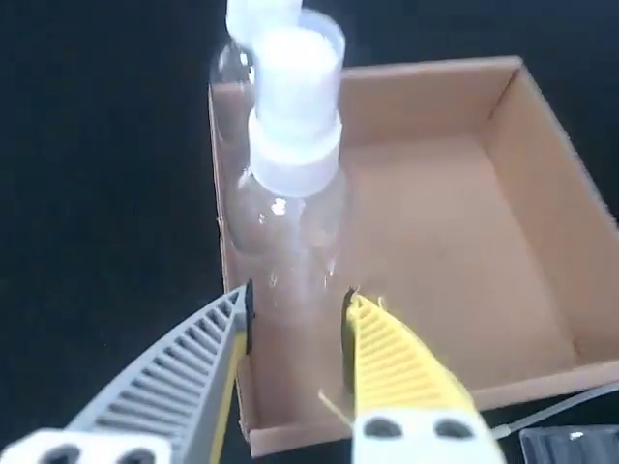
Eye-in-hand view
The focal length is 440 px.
<question>So how far away from us is the cardboard box at pixel [551, 164] in this picture, in cm?</question>
<answer>approximately 21.0 centimeters</answer>
<question>How far back from the lens is the point at [130, 292], in cm?</question>
<answer>approximately 21.4 centimeters</answer>
<question>Which is further into the scene, the point at [573, 280] or the point at [192, 48]?</question>
<answer>the point at [192, 48]</answer>
<question>In the actual world, the point at [130, 292] is how far from the cardboard box at pixel [551, 164], in cm?</question>
<answer>approximately 21.1 centimeters</answer>
<question>What distance is the point at [405, 230] from the camera at, in cm?</question>
<answer>approximately 23.6 centimeters</answer>
<question>How much farther away does the point at [397, 307] sit than the point at [252, 446], in cm?</question>
<answer>approximately 7.8 centimeters</answer>
<question>From the camera, how far is the point at [426, 26], in cm?</question>
<answer>approximately 31.8 centimeters</answer>
<question>What's the distance between the point at [397, 307] and the point at [405, 230], in cm?</question>
<answer>approximately 4.4 centimeters</answer>
